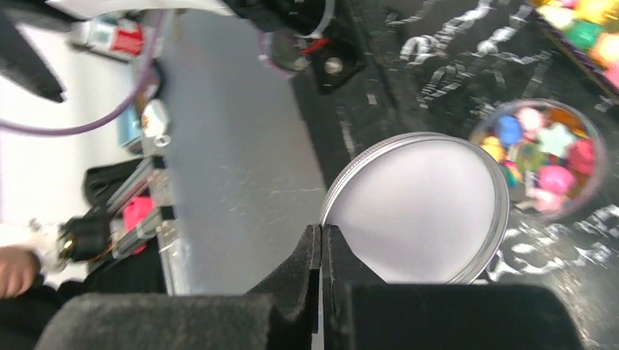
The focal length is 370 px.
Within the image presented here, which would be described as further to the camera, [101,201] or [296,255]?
[101,201]

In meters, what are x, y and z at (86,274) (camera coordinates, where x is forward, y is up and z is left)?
(1.019, -0.273, 0.609)

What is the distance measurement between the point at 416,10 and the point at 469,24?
6.1 centimetres

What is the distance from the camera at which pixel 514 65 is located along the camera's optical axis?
0.988 feet

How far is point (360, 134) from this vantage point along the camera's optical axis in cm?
41.6

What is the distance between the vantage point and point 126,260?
0.94m

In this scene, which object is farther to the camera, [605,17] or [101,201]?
[101,201]

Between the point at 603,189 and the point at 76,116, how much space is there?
2.42 m

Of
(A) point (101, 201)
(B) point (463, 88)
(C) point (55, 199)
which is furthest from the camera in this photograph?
(C) point (55, 199)

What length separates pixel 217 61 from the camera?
0.63 meters

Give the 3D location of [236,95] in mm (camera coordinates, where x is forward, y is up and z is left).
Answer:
(587, 125, 115)

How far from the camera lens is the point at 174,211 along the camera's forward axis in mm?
728

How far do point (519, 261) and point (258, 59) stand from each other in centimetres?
43.0

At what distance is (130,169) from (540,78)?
216.8 cm

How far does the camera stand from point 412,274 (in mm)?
159

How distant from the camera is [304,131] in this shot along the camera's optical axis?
18.73 inches

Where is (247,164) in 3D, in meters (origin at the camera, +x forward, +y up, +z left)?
(0.561, 0.015, 0.094)

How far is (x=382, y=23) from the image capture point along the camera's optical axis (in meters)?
0.40

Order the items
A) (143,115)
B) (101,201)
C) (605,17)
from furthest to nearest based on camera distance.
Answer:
1. (101,201)
2. (143,115)
3. (605,17)

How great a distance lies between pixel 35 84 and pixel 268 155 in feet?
1.24

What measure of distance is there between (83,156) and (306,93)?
2036 mm

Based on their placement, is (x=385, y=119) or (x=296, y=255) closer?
(x=296, y=255)

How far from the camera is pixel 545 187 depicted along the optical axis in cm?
25.3
